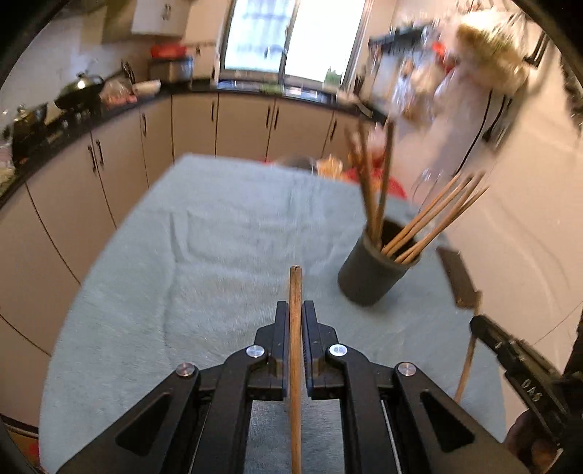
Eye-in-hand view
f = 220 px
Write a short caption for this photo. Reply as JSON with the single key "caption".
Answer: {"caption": "A robot gripper's view of a kitchen with a dark pot of wooden sticks on a blue-grey surface"}
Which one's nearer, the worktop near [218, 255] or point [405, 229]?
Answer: point [405, 229]
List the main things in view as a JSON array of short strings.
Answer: ["black gripper", "wooden sticks", "dark pot", "blue-grey surface", "cupboards", "dark countertop", "window", "second robot arm or gripper"]
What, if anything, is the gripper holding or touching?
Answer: The gripper has a thin wooden stick between its black jaws.
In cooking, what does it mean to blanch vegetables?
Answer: It means boiling them briefly and then cooling them quickly, usually in iced water.
